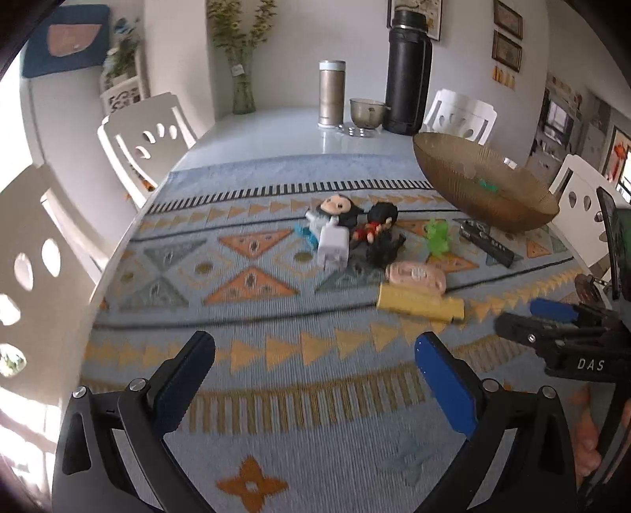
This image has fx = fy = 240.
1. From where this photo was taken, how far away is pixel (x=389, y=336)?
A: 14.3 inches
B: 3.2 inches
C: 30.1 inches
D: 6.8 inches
D
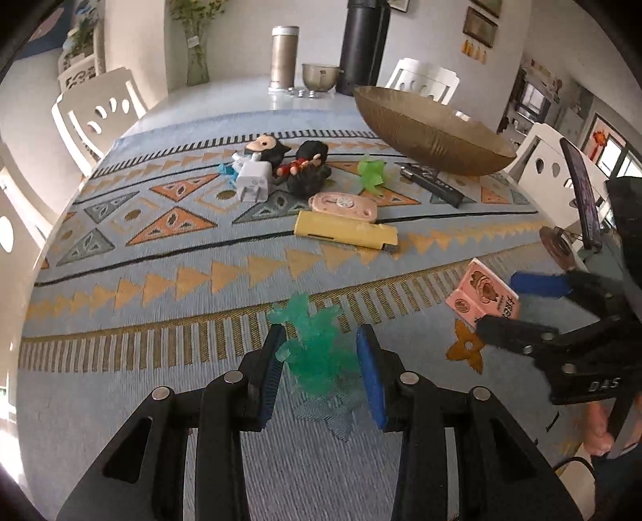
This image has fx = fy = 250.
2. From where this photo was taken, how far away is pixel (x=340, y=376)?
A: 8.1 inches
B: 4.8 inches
B
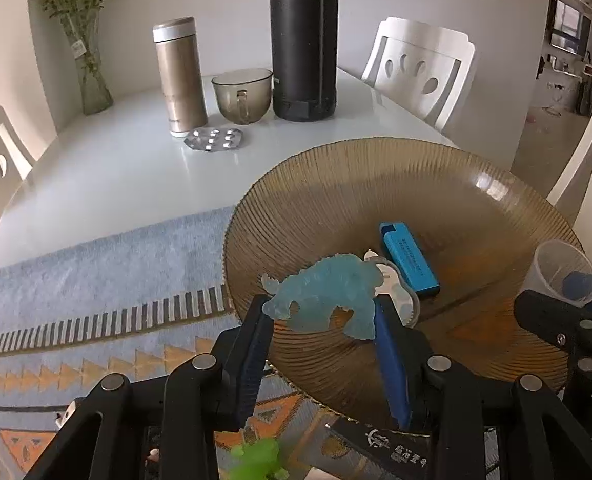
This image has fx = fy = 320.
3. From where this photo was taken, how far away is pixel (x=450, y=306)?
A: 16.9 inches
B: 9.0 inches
B
